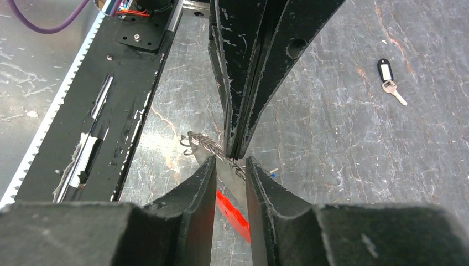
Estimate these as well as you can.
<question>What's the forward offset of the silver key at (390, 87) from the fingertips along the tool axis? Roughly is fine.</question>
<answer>Approx. 25 cm</answer>
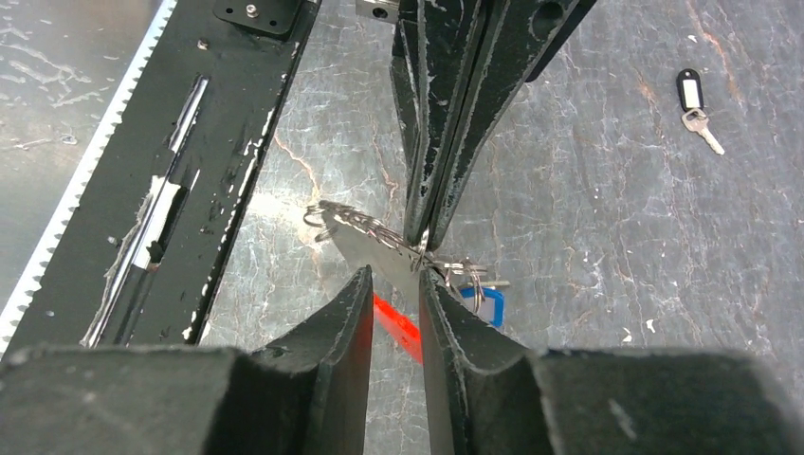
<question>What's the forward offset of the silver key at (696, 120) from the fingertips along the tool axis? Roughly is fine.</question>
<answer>Approx. 26 cm</answer>
